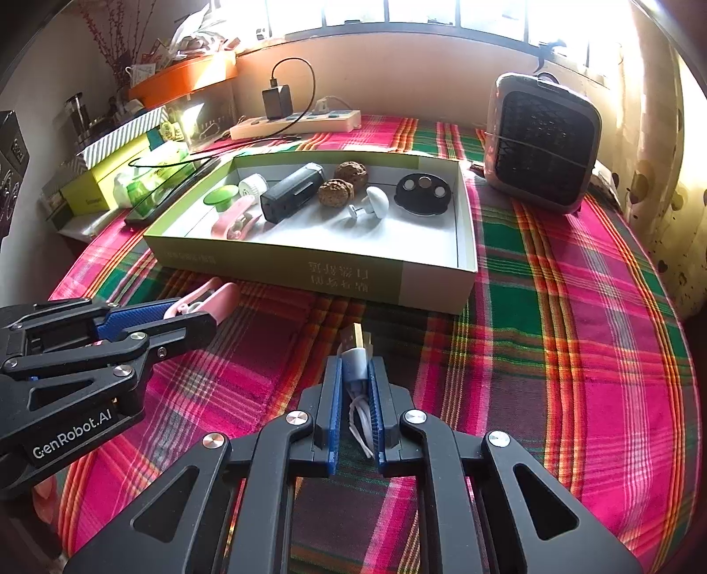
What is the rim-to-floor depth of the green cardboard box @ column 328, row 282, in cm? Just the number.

4

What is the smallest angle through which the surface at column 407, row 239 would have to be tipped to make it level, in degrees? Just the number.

2

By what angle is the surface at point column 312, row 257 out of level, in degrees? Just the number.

87

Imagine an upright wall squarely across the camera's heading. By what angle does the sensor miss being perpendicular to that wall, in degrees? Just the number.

42

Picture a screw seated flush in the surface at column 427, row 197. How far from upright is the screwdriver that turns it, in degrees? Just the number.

31

